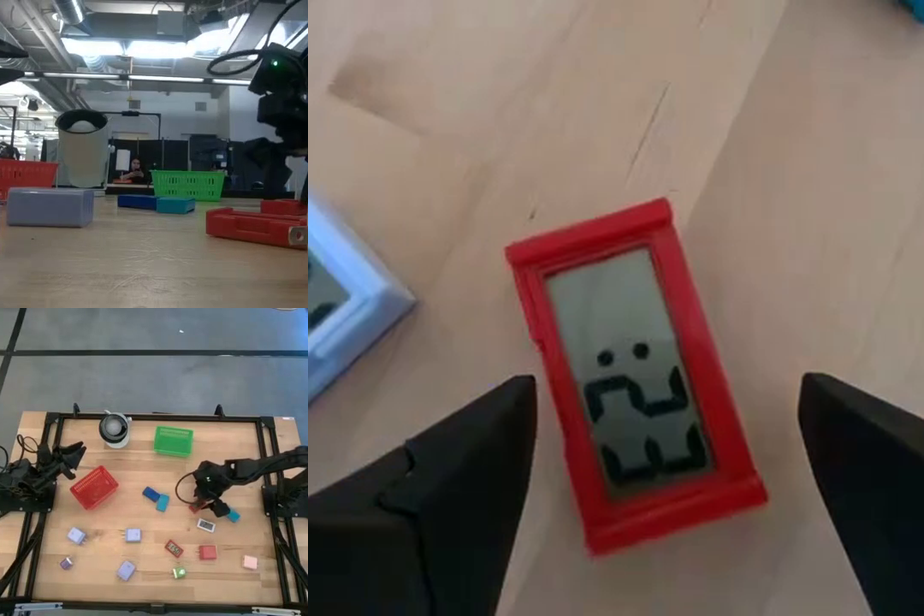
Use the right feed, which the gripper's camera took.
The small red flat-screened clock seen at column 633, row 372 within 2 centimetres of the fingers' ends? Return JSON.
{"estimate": true}
